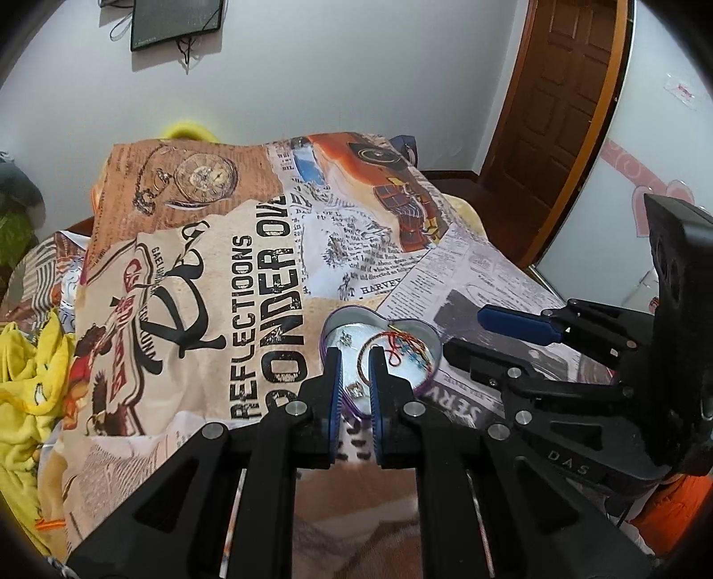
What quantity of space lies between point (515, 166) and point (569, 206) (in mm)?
912

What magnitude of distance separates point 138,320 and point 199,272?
0.081 m

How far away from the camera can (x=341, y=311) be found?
235 mm

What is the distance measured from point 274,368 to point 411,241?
0.863 feet

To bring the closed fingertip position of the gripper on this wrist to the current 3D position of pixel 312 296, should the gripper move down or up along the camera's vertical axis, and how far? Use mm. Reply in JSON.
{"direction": "up", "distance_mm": 26}

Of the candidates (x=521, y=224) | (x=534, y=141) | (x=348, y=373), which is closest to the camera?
(x=348, y=373)

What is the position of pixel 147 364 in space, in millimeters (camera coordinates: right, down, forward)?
(-175, 65, 171)

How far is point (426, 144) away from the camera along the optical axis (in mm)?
1630

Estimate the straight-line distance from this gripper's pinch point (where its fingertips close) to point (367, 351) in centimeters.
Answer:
8.8

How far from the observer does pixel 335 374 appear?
3.88 inches

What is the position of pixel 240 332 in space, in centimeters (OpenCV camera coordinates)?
(-10.7, 4.1, 23.3)

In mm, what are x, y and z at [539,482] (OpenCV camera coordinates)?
(46, 49, 44)

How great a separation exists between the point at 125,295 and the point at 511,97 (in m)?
2.283

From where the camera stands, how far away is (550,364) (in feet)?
0.764

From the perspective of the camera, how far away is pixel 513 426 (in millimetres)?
80

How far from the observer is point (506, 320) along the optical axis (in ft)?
0.525

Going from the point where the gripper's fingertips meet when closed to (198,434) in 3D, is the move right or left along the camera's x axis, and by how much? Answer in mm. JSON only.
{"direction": "left", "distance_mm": 46}

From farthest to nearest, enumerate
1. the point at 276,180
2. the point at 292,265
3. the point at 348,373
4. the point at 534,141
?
1. the point at 534,141
2. the point at 276,180
3. the point at 292,265
4. the point at 348,373

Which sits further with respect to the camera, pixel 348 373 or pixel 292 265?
pixel 292 265

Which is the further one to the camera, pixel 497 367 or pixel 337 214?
pixel 337 214

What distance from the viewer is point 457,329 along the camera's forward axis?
0.268 meters

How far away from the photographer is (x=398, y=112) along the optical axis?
135.7 cm

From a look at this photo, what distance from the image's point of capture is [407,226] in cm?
40.2

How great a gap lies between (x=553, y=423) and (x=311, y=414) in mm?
87

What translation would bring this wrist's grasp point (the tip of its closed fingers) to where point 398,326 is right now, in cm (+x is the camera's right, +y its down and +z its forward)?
(3.5, -0.1, 10.1)

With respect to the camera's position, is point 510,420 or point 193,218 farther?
point 193,218

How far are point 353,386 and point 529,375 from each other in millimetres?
124
